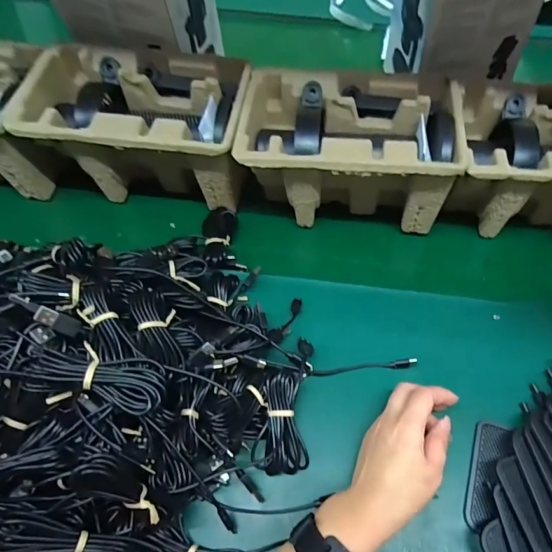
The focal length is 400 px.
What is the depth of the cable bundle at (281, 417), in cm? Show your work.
Opposite edges: (285, 370), (285, 474)
True span: about 9.3 cm
Apparent span = 474 - 370 = 104 px
Depth = focal length * true span / apparent span = 400 * 9.3 / 104 = 35.8 cm
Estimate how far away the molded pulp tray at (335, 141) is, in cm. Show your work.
Opposite edges: (232, 153), (464, 154)
True span: about 26.6 cm
Apparent span = sqrt((464 - 232)^2 + (154 - 153)^2) = 232 px
Depth = focal length * true span / apparent span = 400 * 26.6 / 232 = 45.9 cm
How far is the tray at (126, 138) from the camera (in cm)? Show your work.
Opposite edges: (2, 115), (234, 135)
True span: about 27.4 cm
Apparent span = sqrt((234 - 2)^2 + (135 - 115)^2) = 233 px
Depth = focal length * true span / apparent span = 400 * 27.4 / 233 = 47.0 cm
